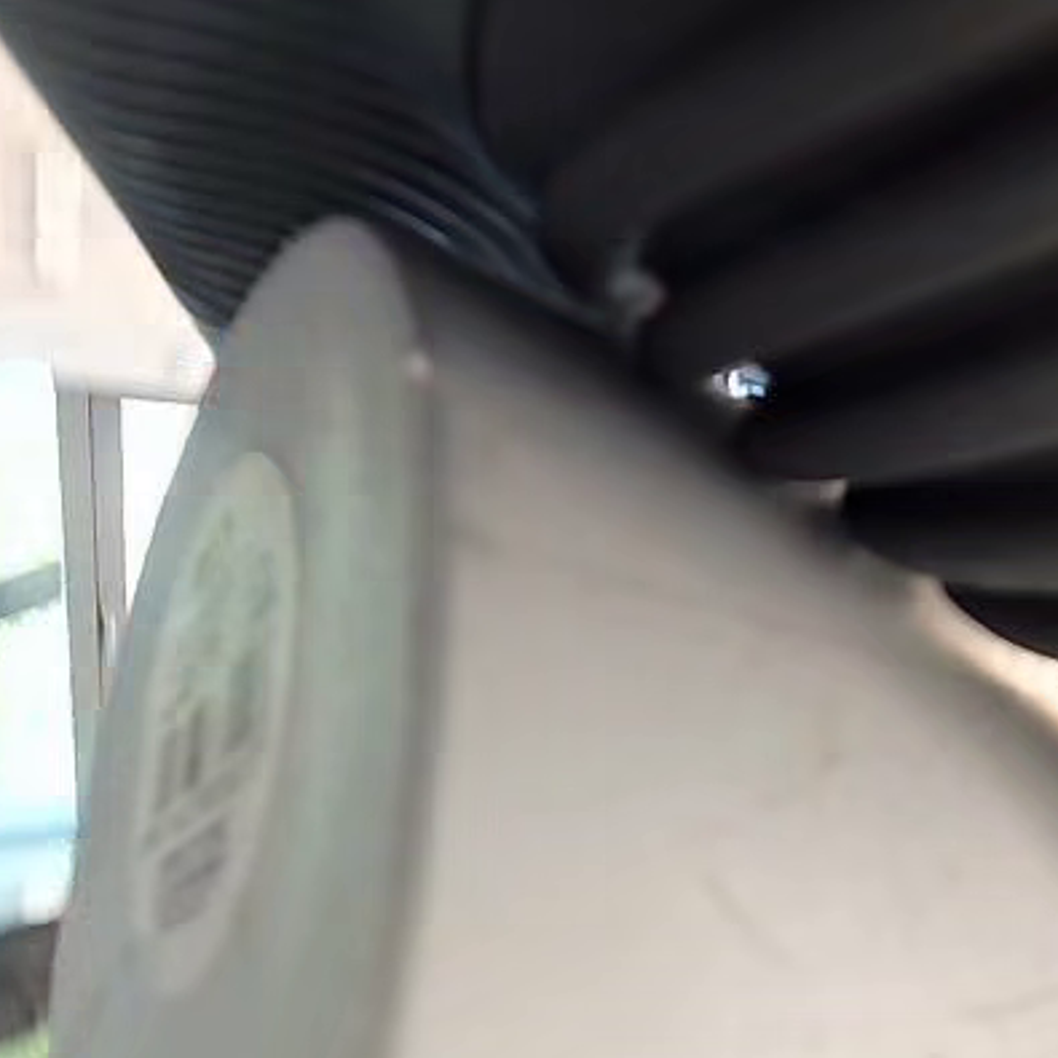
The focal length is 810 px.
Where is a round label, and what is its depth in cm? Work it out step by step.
Location: (215, 697)
Edges: (180, 988), (246, 454)
Span in the image = sqrt((246 - 180)^2 + (988 - 454)^2) = 538 px
Real span: about 4.4 cm
Distance = focal length * real span / span in the image = 810 * 4.4 / 538 = 6.6 cm
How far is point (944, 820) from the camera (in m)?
0.065
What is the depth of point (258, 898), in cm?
5.9
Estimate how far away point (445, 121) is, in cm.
5.9
